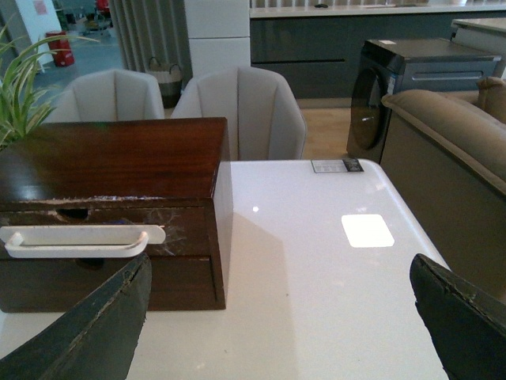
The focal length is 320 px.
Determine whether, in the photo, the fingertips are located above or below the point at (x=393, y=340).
above
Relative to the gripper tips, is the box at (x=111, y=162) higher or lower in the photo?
higher
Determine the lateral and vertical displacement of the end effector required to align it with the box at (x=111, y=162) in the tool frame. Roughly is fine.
0.21 m left, 0.12 m down
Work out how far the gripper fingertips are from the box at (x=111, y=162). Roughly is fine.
roughly 0.42 m
